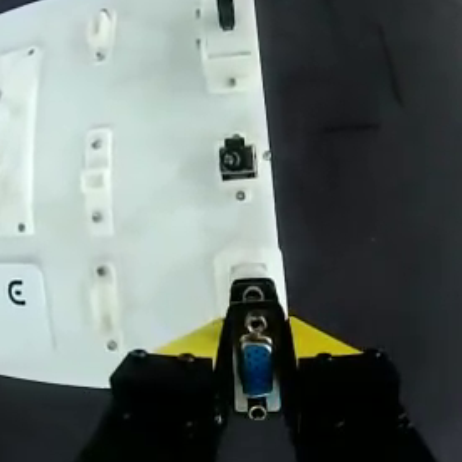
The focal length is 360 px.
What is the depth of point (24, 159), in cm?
16.9
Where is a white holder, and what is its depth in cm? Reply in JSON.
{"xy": [231, 67], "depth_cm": 17.7}
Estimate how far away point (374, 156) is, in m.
0.201
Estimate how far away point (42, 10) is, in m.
0.183
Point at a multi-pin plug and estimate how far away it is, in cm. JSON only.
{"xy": [253, 374], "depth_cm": 9.2}
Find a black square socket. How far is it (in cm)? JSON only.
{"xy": [236, 158], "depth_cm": 16.4}
